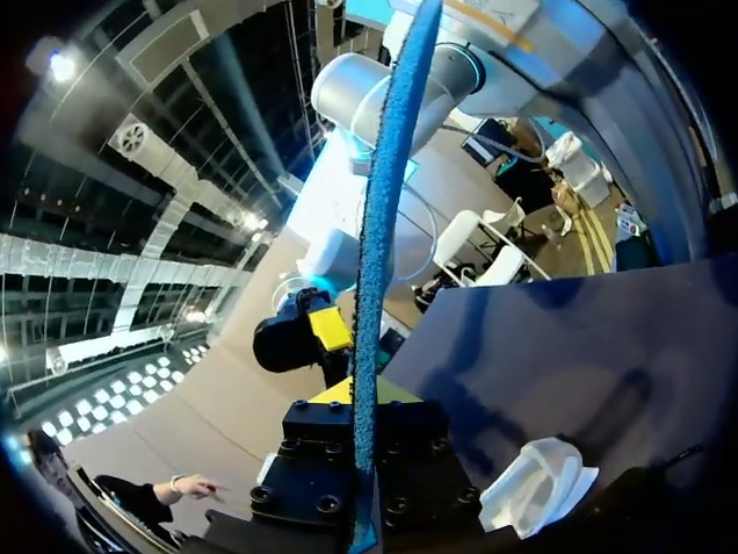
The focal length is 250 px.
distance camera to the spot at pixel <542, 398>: 11 inches
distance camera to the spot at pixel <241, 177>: 209 inches
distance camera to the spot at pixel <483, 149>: 80 inches
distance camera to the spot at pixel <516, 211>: 62 inches
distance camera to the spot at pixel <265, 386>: 94 inches
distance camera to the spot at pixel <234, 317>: 92 inches
